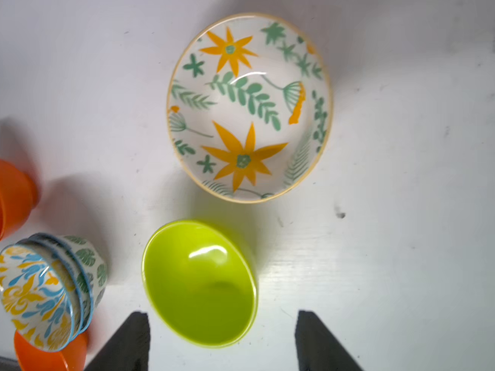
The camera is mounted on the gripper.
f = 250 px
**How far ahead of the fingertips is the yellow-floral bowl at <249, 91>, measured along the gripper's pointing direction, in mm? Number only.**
176

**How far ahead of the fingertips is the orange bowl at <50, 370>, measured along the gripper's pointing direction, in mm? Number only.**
148

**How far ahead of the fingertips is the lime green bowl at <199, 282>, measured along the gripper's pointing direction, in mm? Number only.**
130

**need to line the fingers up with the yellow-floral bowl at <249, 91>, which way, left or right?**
right

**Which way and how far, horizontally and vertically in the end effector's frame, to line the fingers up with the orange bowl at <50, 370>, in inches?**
left by 9.7 and down by 11.9

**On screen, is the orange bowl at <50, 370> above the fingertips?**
no

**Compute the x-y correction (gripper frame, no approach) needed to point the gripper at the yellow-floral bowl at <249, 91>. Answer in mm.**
right by 24 and up by 53

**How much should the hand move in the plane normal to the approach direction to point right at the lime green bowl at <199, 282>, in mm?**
left by 24 and down by 119

